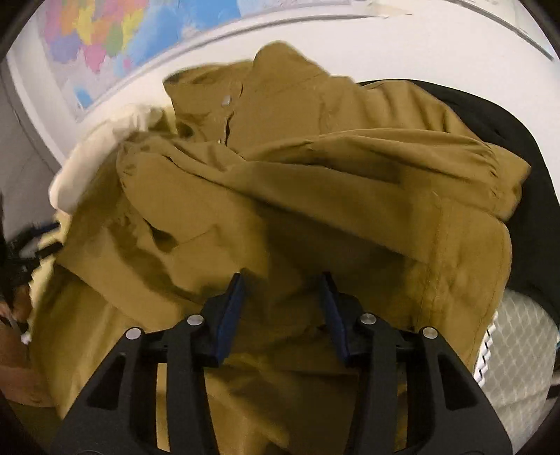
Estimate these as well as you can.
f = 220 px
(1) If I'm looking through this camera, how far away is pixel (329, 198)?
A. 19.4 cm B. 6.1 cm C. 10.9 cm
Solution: C
